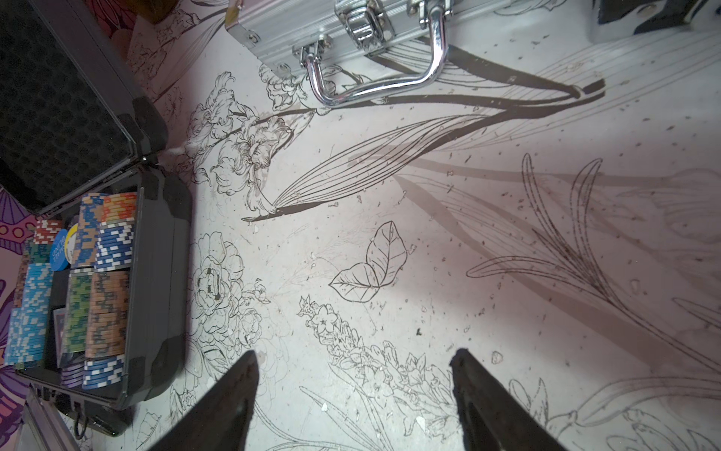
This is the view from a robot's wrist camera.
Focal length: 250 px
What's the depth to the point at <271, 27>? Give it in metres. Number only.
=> 0.188
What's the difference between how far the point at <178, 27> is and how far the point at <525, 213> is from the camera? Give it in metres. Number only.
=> 0.238
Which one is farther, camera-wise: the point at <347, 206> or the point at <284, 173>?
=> point at <284, 173>
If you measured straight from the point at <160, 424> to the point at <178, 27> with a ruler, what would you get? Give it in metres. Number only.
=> 0.488
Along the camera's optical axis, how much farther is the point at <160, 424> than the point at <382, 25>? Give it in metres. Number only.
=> 0.094
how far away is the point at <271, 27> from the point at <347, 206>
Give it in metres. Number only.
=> 0.136
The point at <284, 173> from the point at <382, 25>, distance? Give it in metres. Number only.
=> 0.132
